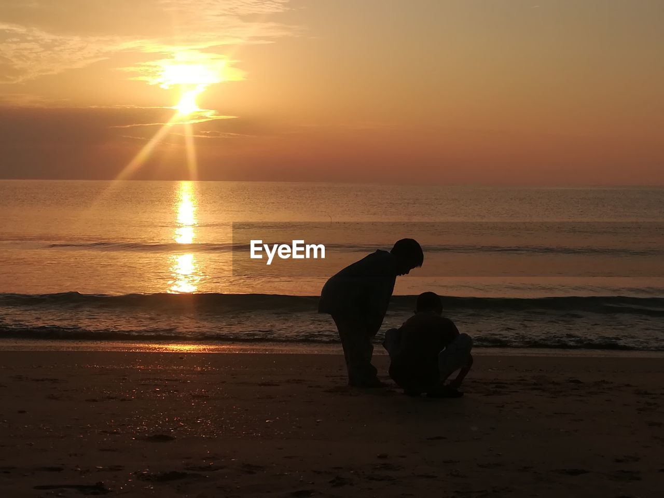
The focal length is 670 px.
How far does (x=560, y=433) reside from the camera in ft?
17.0

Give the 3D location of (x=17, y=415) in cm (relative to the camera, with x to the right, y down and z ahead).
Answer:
(-261, 138, 556)

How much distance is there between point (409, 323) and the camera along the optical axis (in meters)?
6.29

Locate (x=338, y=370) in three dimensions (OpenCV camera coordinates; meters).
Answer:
(0.08, 1.51, 8.34)

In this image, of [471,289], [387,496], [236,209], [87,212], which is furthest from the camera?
[236,209]

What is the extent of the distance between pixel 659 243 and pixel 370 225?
19.6 meters

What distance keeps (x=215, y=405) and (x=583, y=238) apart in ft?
117

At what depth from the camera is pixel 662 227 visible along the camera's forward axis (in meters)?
45.8

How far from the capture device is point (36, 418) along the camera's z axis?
5469 mm

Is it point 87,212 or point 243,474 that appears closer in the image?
point 243,474

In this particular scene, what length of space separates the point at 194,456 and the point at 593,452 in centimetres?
275

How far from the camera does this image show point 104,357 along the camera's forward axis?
353 inches

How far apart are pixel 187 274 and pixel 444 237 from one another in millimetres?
19996

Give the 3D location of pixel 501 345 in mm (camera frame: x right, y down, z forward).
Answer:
(2810, 1596, 11109)

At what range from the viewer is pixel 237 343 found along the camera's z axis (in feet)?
36.4

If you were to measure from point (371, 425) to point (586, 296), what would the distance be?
40.5 ft

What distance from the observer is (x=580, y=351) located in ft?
34.6

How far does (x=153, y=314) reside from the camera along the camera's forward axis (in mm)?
13711

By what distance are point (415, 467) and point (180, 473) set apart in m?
1.49

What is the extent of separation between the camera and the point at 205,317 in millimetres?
13602

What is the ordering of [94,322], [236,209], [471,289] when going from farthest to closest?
[236,209] → [471,289] → [94,322]

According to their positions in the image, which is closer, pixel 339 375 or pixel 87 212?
pixel 339 375

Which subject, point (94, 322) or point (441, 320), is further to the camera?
point (94, 322)
